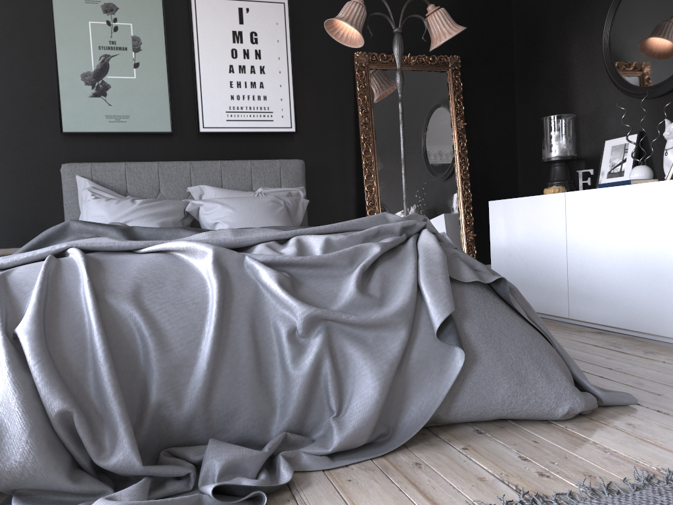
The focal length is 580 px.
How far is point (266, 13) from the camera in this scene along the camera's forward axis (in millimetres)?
4620

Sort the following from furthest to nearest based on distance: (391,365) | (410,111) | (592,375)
(410,111) → (592,375) → (391,365)

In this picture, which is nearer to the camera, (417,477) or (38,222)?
(417,477)

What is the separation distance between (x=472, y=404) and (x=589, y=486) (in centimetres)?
51

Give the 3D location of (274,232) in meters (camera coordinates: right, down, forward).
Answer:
(-0.26, -0.13, 2.44)

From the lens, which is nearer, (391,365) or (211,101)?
(391,365)

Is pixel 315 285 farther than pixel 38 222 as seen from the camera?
No

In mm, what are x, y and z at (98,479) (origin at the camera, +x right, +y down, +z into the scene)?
(-676, 609, 1653)

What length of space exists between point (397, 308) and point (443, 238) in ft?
1.95

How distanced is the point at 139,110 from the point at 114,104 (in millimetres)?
172

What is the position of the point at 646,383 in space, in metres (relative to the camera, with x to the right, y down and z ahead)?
(1.31, 0.50, 2.46)

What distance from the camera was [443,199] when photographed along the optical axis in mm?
5052

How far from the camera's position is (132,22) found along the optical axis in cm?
433

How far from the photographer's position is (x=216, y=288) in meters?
1.92

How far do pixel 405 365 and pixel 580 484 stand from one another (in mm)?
644

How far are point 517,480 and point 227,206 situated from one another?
2.85m

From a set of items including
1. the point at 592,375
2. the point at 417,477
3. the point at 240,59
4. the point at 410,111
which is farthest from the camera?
the point at 410,111

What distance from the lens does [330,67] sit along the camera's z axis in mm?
4840

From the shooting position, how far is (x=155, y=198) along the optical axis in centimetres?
431

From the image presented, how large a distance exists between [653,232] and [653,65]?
138cm

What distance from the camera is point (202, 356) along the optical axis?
180 cm

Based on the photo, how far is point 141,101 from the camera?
14.3 ft

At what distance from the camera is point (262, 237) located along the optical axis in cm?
229
